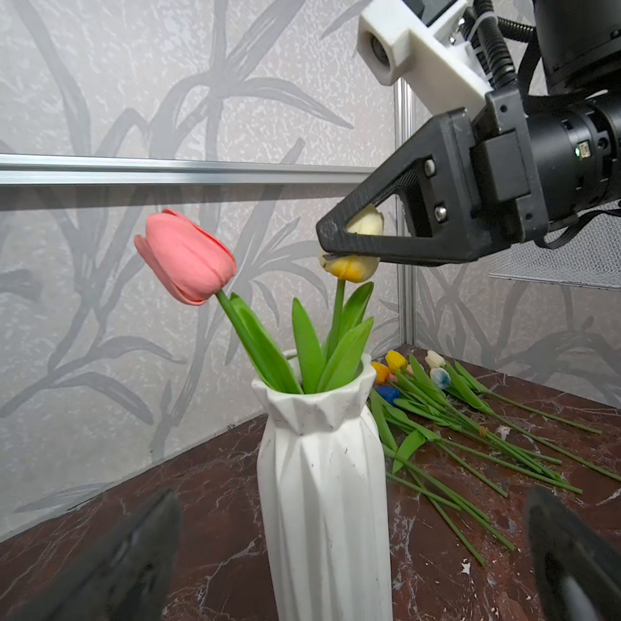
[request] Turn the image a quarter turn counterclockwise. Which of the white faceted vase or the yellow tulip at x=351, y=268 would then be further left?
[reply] The yellow tulip.
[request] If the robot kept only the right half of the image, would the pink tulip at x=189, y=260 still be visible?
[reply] No.
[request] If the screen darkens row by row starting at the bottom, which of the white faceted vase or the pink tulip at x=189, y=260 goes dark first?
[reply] The white faceted vase.
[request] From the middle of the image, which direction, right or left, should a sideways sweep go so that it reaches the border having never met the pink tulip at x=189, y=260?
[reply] Right.
